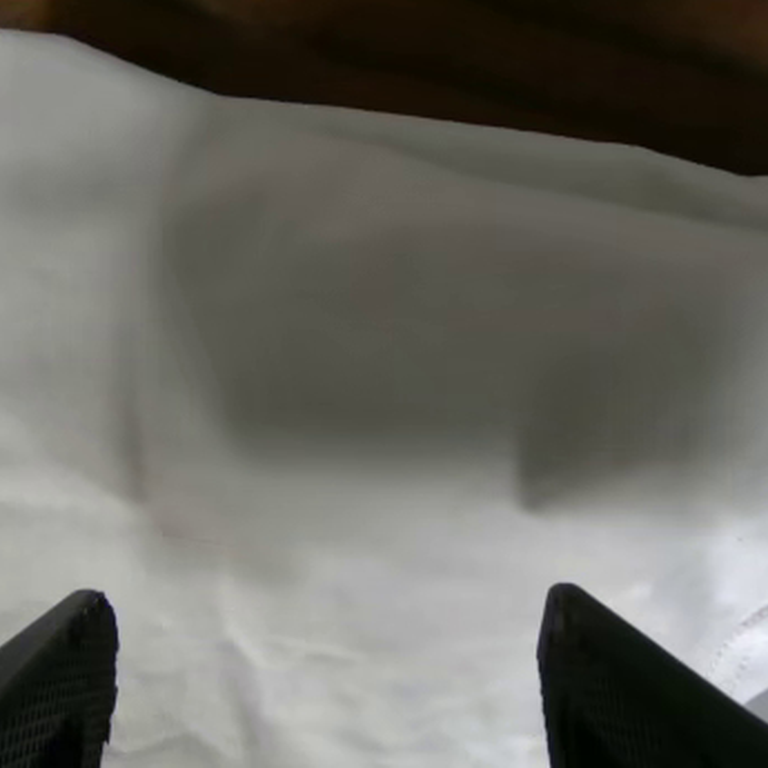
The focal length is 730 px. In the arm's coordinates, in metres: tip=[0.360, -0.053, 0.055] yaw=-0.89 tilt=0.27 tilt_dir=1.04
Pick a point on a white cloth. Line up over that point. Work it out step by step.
White cloth: at (361, 370)
Spot straight below the gripper: (329, 492)
Error right in the picture: about 0.005 m
Error up in the picture: about 0.024 m
Picture right, in the arm's axes = (cos(yaw), sin(yaw)) = (cos(-0.89), sin(-0.89)) = (0.629, -0.777)
Picture up, in the arm's axes = (-sin(yaw), cos(yaw)) = (0.777, 0.629)
Move = error right * picture right + error up * picture up = 0.005 * (0.629, -0.777) + 0.024 * (0.777, 0.629) = (0.022, 0.011) m
Goal = tip + move = (0.360, -0.053) + (0.022, 0.011) = (0.382, -0.042) m
Distance to move = sqrt(0.022^2 + 0.011^2) = 0.025 m
Lined up before moving (within 0.02 m)? 0.025 >= 0.02, so no
